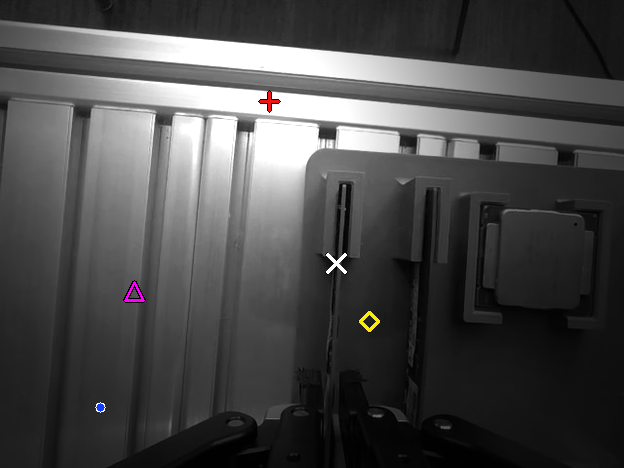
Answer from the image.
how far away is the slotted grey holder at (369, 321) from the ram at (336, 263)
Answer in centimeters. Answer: 4 cm
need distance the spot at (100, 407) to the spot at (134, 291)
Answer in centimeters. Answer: 6 cm
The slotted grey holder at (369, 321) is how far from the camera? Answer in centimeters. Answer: 18 cm
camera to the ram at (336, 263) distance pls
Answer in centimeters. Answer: 16 cm
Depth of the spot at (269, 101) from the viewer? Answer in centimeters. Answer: 19 cm
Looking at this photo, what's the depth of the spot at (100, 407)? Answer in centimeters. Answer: 18 cm
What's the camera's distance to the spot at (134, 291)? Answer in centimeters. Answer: 18 cm
